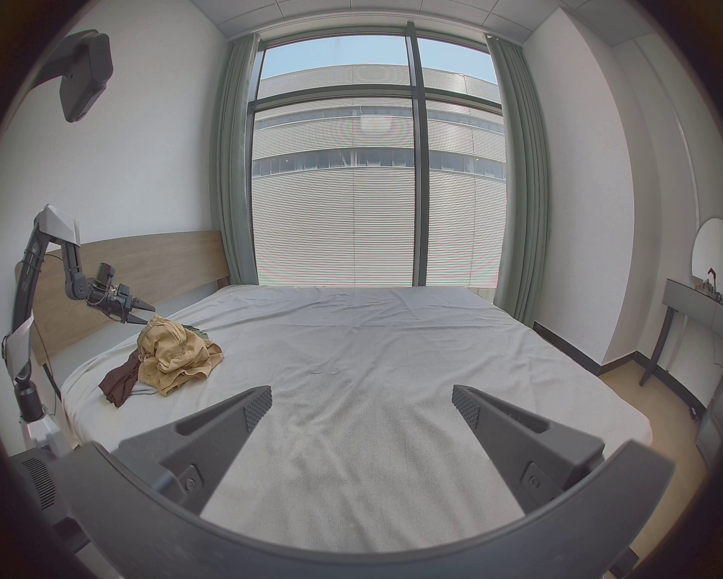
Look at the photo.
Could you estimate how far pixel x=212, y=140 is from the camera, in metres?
Around 1.15 meters.
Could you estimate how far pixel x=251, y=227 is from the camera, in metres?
Around 1.52 meters.
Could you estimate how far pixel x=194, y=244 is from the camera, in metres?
Around 1.12 meters.
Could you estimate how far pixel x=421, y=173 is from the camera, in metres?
Around 1.28 meters.
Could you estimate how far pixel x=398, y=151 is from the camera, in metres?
Around 1.36 meters.
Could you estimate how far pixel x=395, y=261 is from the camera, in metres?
Around 1.58 meters.
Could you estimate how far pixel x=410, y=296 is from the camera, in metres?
Estimated at 1.22 meters.
